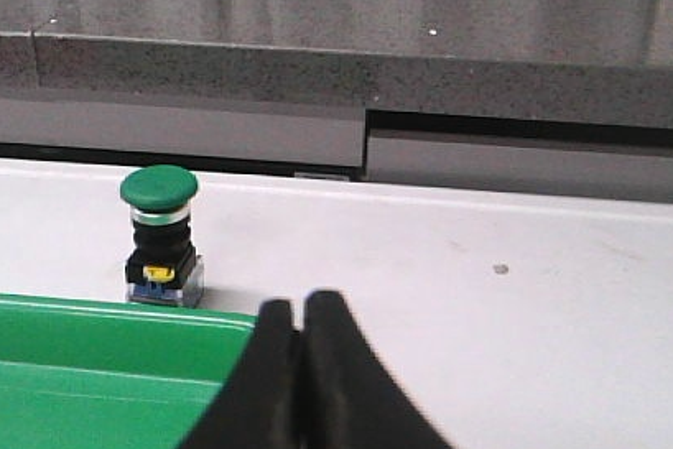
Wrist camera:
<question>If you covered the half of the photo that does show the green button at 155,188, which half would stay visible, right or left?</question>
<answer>Right.</answer>
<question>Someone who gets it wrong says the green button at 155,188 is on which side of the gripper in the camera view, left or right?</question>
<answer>Right.</answer>
